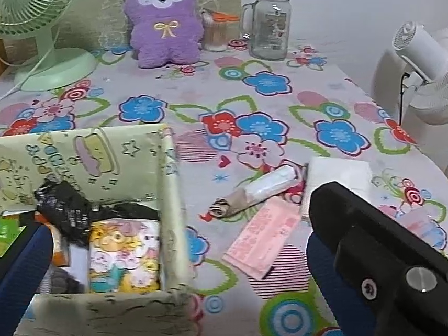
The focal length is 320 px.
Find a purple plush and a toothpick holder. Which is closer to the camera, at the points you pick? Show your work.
Purple plush: at (161, 15), depth ~ 58.2 cm
Toothpick holder: at (216, 30), depth ~ 64.7 cm
Depths: 58.2 < 64.7
Answer: purple plush
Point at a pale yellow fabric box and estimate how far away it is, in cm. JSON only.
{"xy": [174, 203], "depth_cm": 19.7}
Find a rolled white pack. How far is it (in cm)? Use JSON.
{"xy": [259, 190], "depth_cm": 30.8}
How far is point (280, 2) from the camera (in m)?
0.56
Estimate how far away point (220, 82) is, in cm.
54.9
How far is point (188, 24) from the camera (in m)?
0.60
